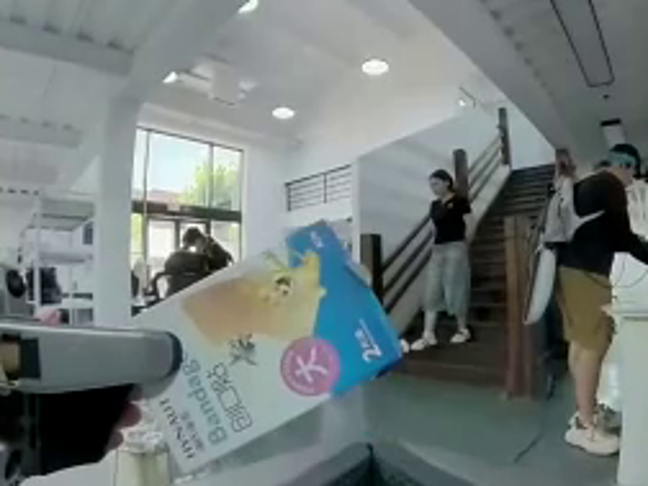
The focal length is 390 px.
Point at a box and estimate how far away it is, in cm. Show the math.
Pixel: (273, 356)
Opposite edges: (218, 273), (296, 418)
Size in pixels = √((296 - 218)² + (418 - 273)²) = 165 px
Real size ≈ 8.7 cm
Distance = focal length · real size / size in pixels = 390 · 8.7 / 165 = 20.6 cm
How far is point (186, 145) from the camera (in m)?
5.342
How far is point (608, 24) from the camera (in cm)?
215.4
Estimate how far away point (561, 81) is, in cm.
296.7
